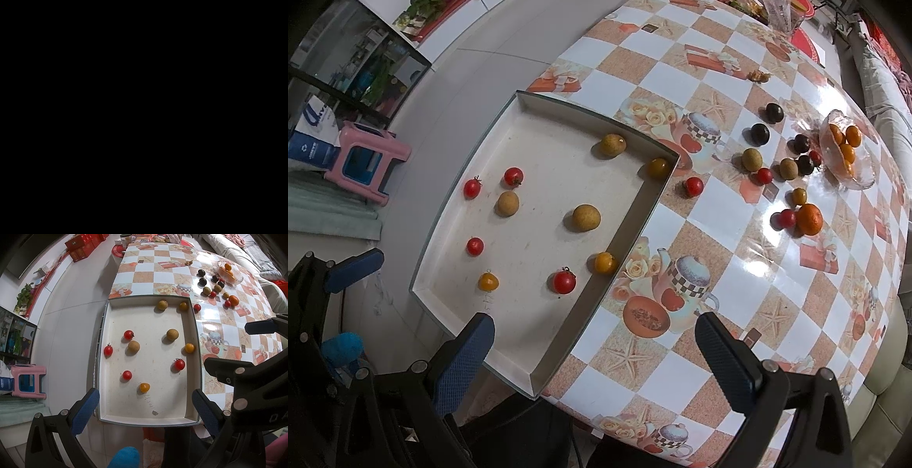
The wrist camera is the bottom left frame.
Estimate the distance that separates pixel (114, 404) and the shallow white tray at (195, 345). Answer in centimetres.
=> About 22.3 centimetres apart.
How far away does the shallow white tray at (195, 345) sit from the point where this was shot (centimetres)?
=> About 22.2 centimetres.
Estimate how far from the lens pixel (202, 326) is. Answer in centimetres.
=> Roughly 25.4 centimetres.
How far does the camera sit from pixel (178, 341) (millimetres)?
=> Somewhere near 246 millimetres.
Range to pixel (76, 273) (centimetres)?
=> It's roughly 109.6 centimetres from the lens.
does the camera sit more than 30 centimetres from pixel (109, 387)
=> No
